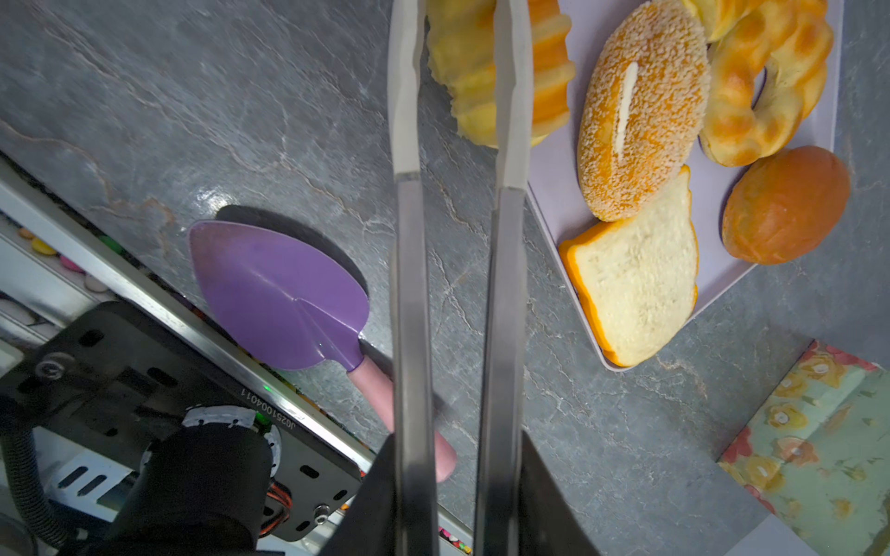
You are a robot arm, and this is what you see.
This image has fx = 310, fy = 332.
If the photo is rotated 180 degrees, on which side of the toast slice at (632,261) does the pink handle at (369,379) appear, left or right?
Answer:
right
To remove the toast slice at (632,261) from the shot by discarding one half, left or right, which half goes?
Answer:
right
